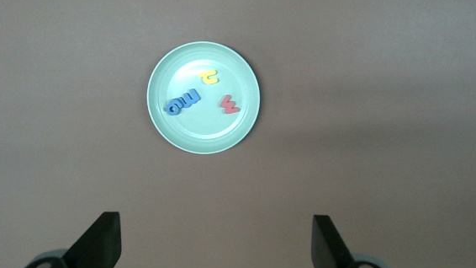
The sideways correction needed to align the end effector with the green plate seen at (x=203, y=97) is 5.4 centimeters to the left.
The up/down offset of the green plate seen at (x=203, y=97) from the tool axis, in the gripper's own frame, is 4.2 centimeters up.
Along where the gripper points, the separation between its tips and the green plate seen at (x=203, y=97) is 43.7 centimeters.
